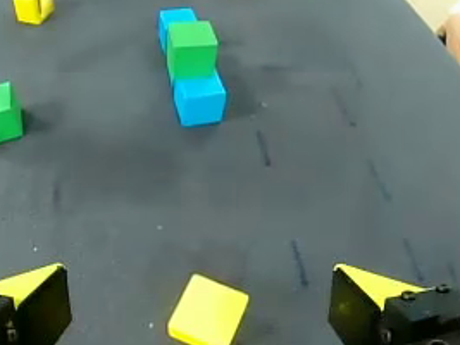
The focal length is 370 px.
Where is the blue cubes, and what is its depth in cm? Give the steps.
Location: (198, 102)
Opposite edges: (176, 106), (225, 95)
Span in the image = sqrt((225 - 176)**2 + (106 - 95)**2) = 50 px
Physical span ~ 3.4 cm
Depth = focal length * physical span / span in the image = 370 * 3.4 / 50 = 25.2 cm
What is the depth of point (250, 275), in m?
0.200
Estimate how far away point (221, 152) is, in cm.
25.3
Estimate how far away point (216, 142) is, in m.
0.259
